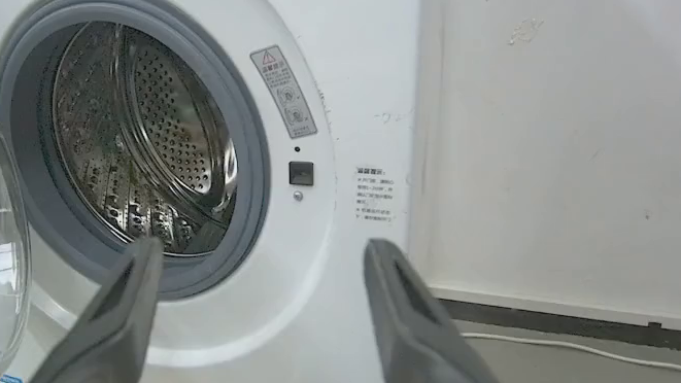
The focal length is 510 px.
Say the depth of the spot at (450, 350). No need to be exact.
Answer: Roughly 8 cm.
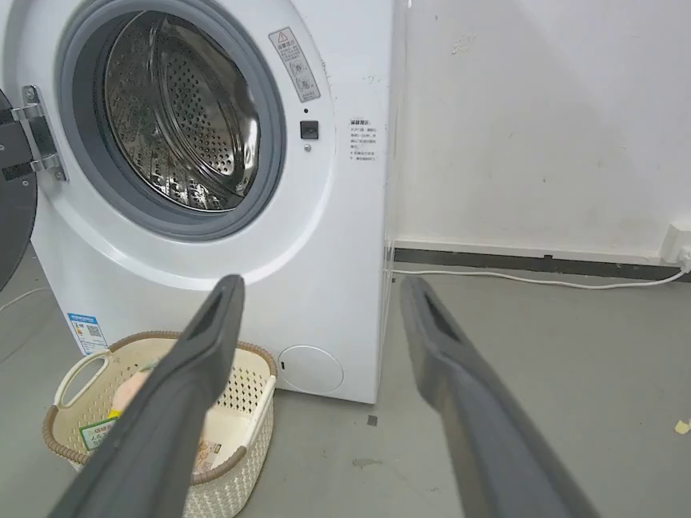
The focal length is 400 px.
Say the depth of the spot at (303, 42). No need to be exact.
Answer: Roughly 43 cm.
